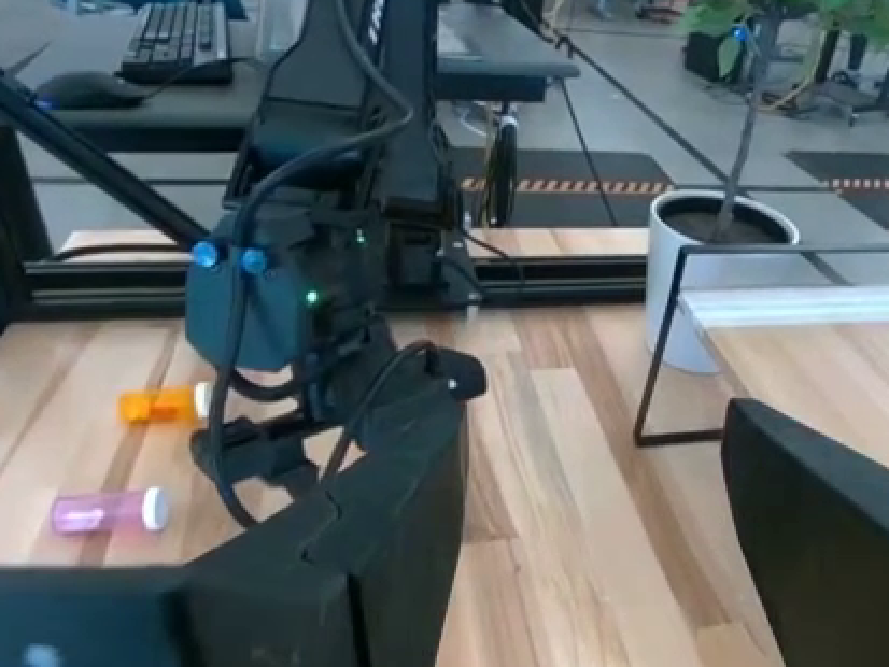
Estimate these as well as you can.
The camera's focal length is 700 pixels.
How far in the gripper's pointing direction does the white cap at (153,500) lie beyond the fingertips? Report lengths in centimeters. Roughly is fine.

29cm more.

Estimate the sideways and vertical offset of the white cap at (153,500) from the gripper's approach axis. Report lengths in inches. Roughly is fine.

Move the gripper 10in left and 9in down.

